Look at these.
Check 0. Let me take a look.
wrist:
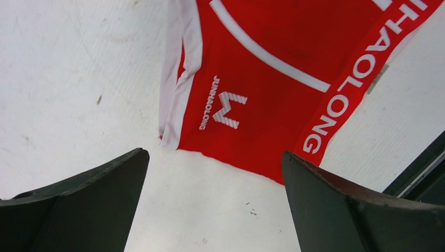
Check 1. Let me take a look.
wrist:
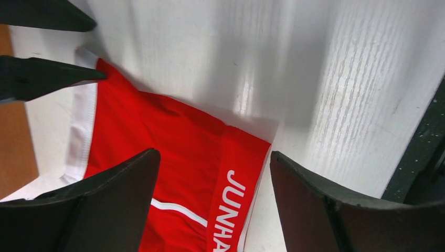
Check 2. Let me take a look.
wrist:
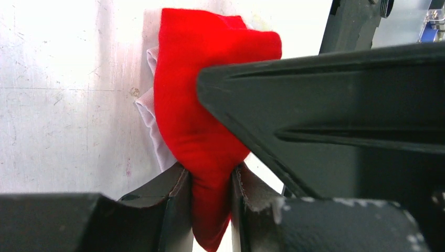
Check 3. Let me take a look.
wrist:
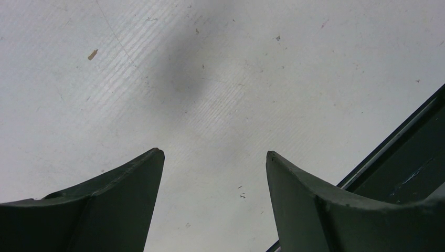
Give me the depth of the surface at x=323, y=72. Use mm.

Roughly 268mm

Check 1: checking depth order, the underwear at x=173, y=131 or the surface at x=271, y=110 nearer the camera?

The surface at x=271, y=110

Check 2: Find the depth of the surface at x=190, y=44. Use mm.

Roughly 85mm

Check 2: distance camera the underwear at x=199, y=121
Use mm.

Roughly 95mm

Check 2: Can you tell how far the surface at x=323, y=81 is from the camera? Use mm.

Roughly 64mm

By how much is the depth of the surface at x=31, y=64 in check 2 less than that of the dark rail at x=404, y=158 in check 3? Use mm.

263mm

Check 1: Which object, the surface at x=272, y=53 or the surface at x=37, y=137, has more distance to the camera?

The surface at x=37, y=137

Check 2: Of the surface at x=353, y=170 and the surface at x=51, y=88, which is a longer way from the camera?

The surface at x=51, y=88

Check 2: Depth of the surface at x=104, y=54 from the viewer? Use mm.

Roughly 98mm

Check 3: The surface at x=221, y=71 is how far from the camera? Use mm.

Roughly 242mm

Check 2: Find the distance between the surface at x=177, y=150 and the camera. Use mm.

Roughly 100mm

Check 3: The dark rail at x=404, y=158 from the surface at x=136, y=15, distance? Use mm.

Roughly 414mm

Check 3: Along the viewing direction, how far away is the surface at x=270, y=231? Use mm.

Roughly 343mm

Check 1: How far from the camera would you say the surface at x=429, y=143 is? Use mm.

Roughly 148mm

